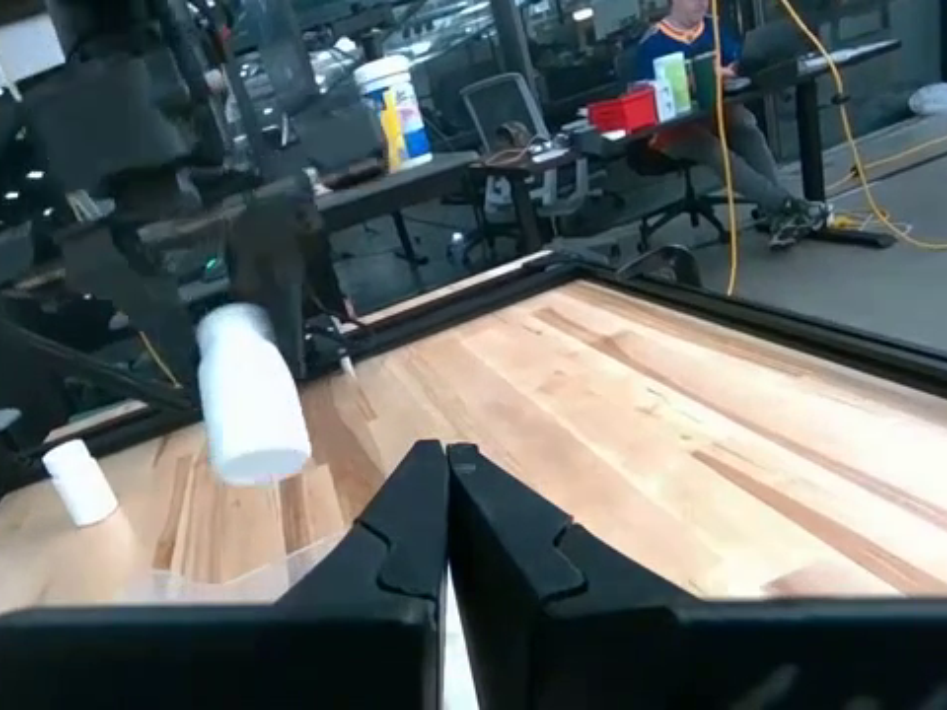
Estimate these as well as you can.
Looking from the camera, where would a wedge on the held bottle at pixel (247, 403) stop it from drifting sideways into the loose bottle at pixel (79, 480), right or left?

left

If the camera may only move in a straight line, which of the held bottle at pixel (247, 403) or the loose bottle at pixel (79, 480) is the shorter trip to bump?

the held bottle

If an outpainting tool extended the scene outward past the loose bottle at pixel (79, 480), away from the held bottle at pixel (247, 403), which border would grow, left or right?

left

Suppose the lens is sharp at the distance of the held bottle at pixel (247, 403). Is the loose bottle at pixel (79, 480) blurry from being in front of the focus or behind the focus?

behind the focus

